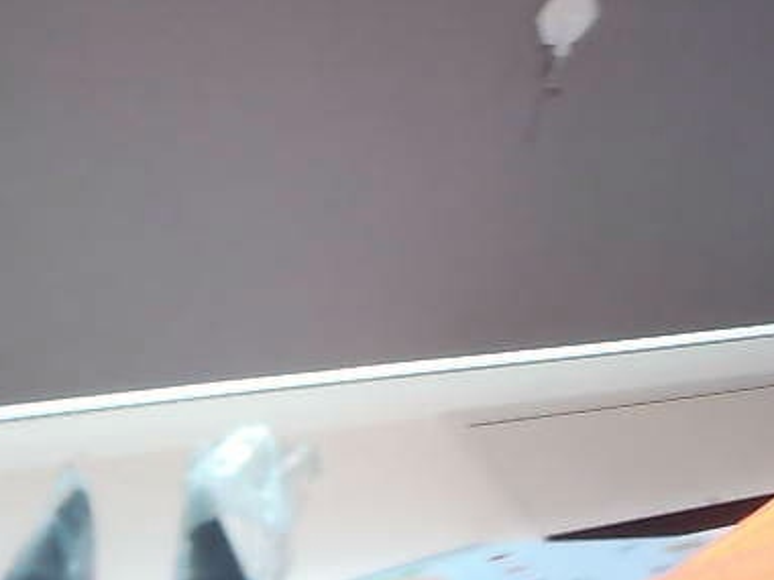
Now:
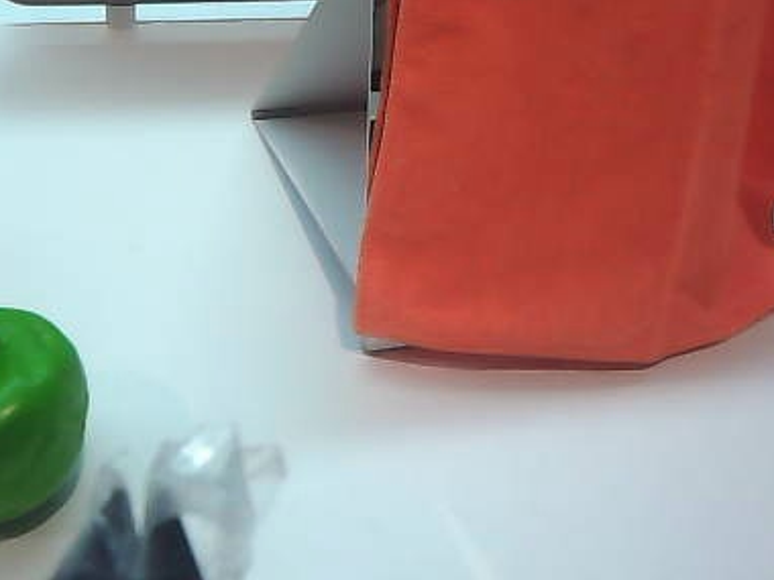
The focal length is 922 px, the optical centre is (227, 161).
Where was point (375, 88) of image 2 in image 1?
out of view
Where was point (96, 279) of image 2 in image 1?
out of view
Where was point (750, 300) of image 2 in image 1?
out of view
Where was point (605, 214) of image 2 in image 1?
out of view
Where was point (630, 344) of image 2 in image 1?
out of view
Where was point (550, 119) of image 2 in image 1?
out of view
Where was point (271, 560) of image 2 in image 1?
out of view
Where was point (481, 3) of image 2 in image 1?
out of view
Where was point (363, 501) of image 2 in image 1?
out of view
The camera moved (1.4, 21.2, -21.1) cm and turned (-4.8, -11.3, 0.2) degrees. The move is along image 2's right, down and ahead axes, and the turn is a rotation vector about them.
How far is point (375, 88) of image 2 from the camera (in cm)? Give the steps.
Same point in image 1: out of view, so can't triangulate
Depth by eye ≈ 41.7 cm
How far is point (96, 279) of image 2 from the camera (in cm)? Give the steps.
Same point in image 1: out of view, so can't triangulate
Depth by eye ≈ 49.4 cm
